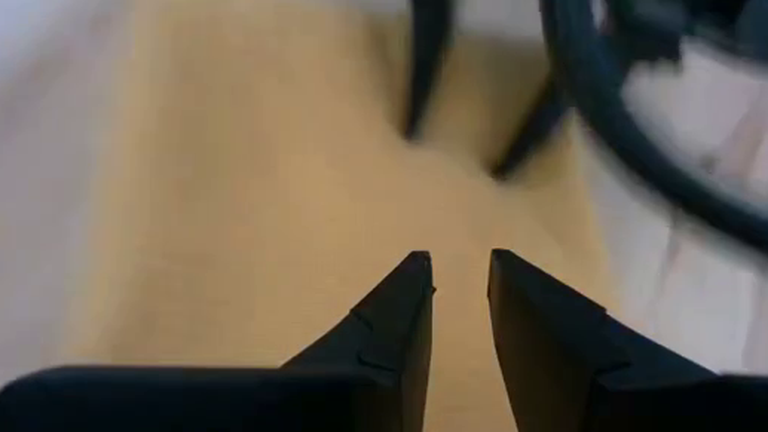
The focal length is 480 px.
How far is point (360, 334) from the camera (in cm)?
6.6
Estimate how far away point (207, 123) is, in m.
0.204
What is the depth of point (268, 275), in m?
0.185
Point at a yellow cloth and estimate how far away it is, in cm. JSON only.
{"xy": [272, 198], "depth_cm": 19.6}
